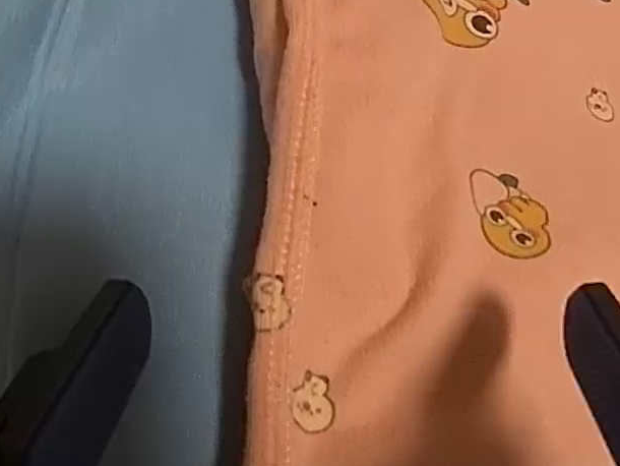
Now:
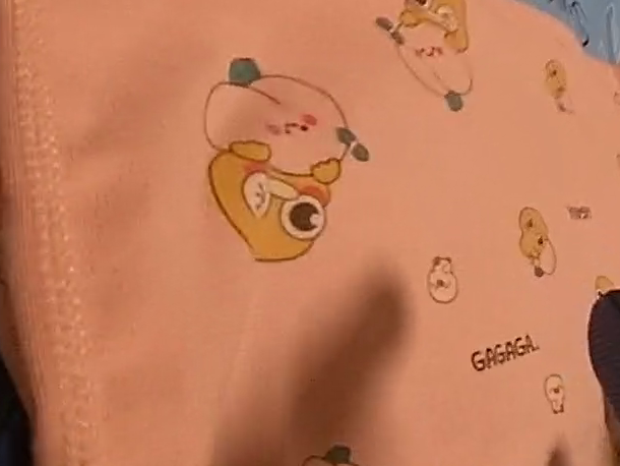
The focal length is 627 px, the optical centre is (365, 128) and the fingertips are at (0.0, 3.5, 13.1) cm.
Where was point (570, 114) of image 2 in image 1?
out of view
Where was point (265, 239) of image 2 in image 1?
[453, 29]
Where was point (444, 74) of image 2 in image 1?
out of view
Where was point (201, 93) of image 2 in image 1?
out of view
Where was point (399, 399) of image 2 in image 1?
[561, 162]
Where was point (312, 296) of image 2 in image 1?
[487, 72]
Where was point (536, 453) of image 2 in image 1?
out of view
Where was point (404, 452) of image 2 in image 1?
[564, 197]
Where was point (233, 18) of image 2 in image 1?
out of view
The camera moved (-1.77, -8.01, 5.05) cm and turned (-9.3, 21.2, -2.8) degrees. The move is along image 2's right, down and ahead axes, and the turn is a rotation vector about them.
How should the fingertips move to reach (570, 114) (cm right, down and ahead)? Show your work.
In image 1: out of view, so can't triangulate
Depth by eye ≈ 27.0 cm
Right of the camera ≈ 9.2 cm
Down from the camera ≈ -0.6 cm
Offset = (right, down, depth) - fingertips = (9.2, -0.6, 27.0) - (0.0, 3.5, 13.1) = (9.2, -4.1, 13.9) cm
Between the fingers? no
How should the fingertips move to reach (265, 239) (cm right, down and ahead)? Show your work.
In image 1: (453, 29)
Lens distortion: small
Without the rotation = (453, 29) rotated by (9.3, -21.2, 2.8) degrees = (224, -84)
Shift in y = -84 - 239 = -323 px
Pixels from centre = -84 - 128 = -212 px
Depth = (focal length · move down - pixels from centre · move ahead) / shift = (627 · (-8.01) - (-212) · 5.05) / (-323) = (-5022.27 - (-1070.6)) / (-323) = -3951.67 / (-323) = 12.2 cm
Right of the camera = (x - centre x) · depth / focal length = (265 - 365) · 12.2 / 627 = -1.9 cm
Down from the camera = (y - centre y) · depth / focal length = (239 - 128) · 12.2 / 627 = 2.2 cm
Offset = (right, down, depth) - fingertips = (-1.9, 2.2, 12.2) - (0.0, 3.5, 13.1) = (-1.9, -1.3, -0.9) cm
Between the fingers? maybe
